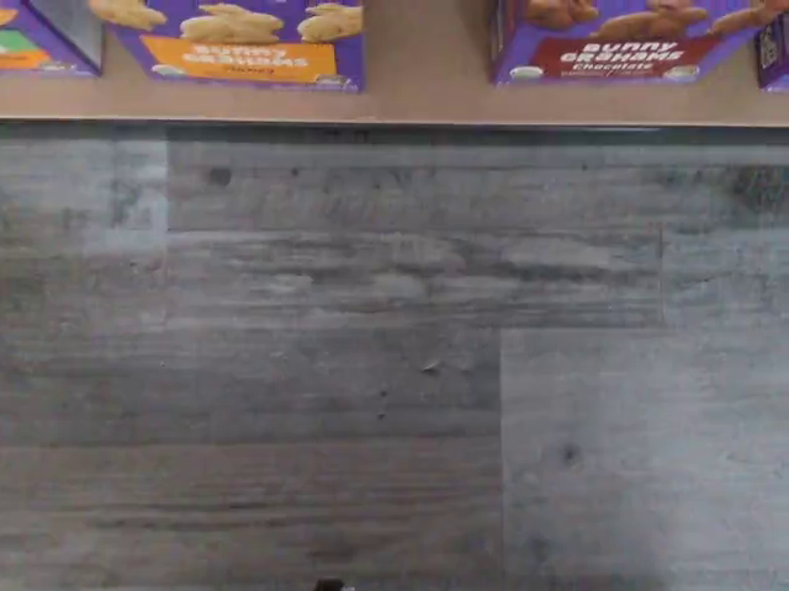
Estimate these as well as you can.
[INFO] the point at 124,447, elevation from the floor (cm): 0.0
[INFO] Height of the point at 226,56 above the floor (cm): 12.9
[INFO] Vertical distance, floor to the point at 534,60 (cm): 11.9
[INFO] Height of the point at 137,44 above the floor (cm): 13.9
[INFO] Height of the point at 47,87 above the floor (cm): 7.1
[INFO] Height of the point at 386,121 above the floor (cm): 6.8
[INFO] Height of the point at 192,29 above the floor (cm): 16.9
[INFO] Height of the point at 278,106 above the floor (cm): 6.8
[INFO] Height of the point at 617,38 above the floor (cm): 15.4
